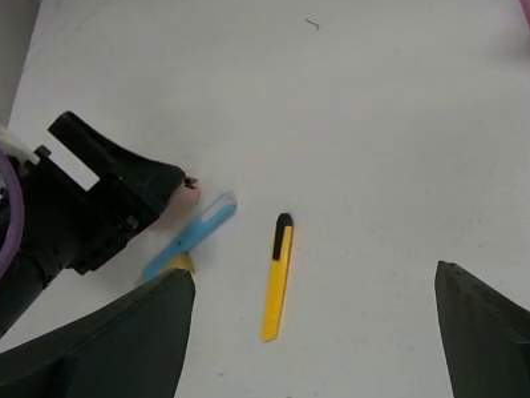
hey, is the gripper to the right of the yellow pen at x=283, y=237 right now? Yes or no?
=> Yes.
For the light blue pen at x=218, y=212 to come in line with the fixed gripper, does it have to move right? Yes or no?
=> Yes.
